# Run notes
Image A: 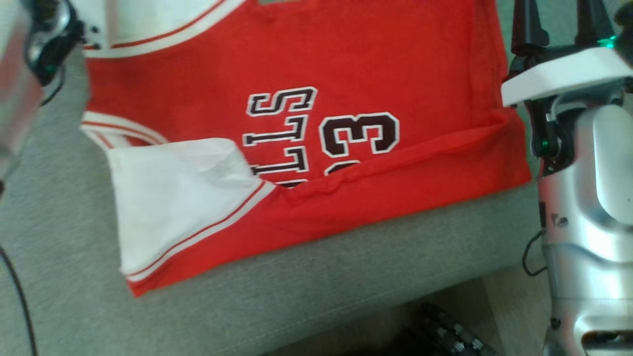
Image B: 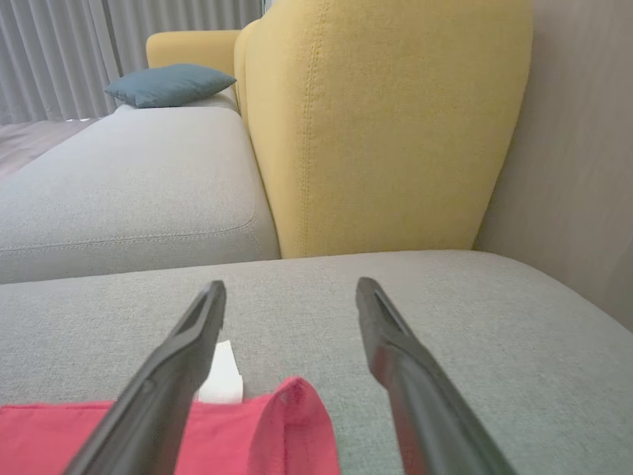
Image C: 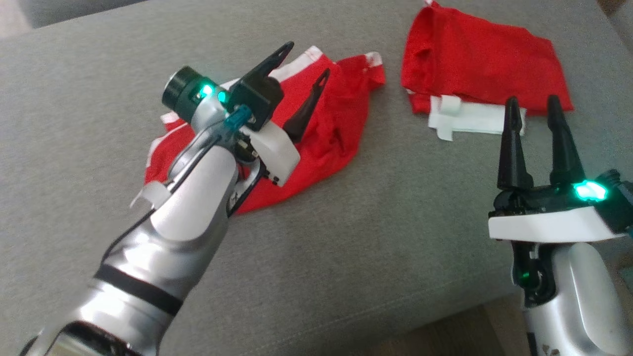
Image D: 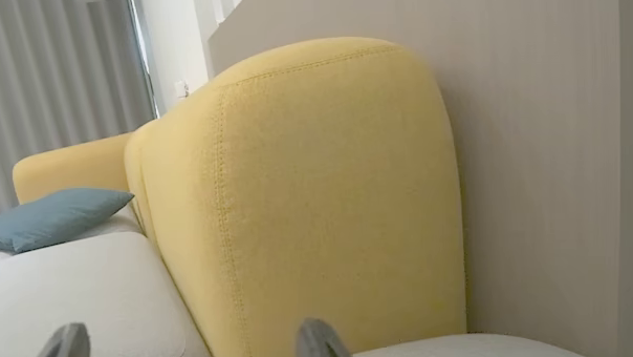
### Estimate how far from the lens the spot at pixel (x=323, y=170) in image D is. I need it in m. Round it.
0.59 metres

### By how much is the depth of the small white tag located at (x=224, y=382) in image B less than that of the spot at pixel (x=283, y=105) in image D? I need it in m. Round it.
0.38 metres

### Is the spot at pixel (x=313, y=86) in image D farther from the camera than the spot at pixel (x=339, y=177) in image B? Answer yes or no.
Yes

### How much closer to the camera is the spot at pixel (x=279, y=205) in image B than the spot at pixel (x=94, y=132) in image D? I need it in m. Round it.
2.98 metres

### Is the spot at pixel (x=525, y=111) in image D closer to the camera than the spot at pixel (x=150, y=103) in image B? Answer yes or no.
Yes

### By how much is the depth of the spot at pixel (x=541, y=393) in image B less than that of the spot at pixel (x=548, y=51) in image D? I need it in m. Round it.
0.35 metres

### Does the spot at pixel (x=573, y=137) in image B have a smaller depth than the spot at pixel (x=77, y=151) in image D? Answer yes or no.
Yes

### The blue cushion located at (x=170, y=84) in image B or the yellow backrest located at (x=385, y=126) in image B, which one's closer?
The yellow backrest

